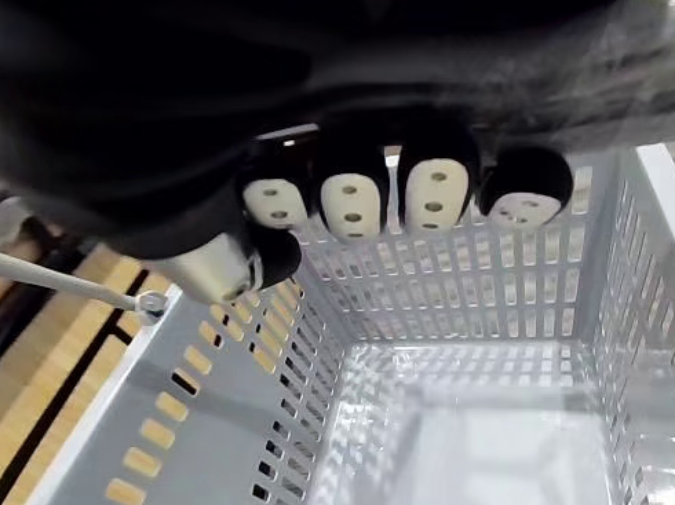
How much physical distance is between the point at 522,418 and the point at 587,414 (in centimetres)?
4.5

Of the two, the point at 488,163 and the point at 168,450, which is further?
the point at 168,450

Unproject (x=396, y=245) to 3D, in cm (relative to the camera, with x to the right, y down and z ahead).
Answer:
(4.4, -0.5, 30.7)

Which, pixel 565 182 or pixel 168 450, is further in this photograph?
pixel 168 450

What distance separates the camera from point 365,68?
0.217 feet

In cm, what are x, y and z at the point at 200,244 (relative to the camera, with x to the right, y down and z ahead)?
(-2.7, -0.2, 8.3)

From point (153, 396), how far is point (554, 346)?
0.300 metres

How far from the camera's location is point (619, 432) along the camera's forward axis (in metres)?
0.260

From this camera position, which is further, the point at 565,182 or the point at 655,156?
the point at 655,156

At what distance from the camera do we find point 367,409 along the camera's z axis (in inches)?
14.34

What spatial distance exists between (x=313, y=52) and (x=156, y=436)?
0.708 ft

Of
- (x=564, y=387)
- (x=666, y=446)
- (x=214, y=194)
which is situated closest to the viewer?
(x=214, y=194)

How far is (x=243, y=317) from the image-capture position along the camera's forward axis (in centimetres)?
28.5

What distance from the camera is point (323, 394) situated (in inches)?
14.46

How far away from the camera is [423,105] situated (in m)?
0.074

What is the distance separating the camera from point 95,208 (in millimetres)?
66

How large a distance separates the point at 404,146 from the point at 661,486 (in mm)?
176

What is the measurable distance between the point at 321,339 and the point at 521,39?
0.334 metres

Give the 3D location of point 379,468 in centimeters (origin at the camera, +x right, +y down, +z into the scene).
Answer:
(3.3, 17.0, 32.8)

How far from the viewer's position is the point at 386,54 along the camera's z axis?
0.064 meters

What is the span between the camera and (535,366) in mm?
335

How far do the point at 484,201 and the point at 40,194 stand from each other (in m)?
0.079

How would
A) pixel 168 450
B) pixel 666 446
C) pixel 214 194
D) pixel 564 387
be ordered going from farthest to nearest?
pixel 564 387
pixel 168 450
pixel 666 446
pixel 214 194
